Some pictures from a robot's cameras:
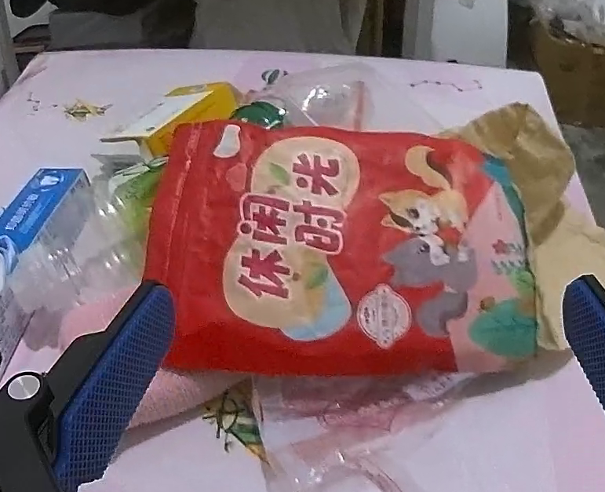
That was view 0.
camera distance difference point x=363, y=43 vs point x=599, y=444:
120.1 cm
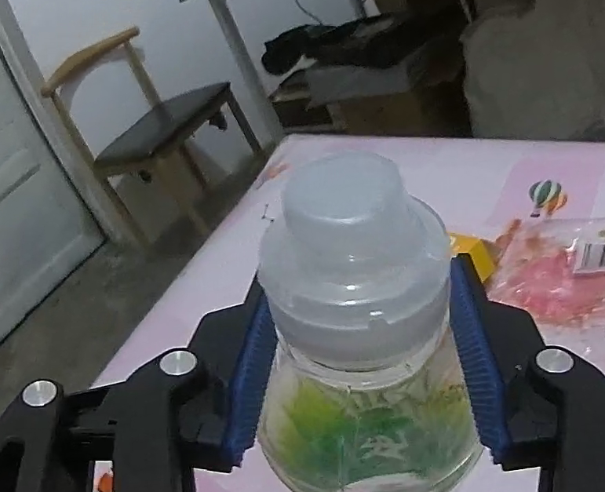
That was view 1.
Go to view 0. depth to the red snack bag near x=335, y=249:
23.2 cm
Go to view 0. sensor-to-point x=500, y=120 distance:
27.4 cm
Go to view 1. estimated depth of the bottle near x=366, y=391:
9.5 cm
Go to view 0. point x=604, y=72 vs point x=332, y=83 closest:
point x=332, y=83
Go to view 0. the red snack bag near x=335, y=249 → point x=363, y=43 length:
134.0 cm
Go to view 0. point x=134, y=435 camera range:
22.4 cm
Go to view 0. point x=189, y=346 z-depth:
21.9 cm
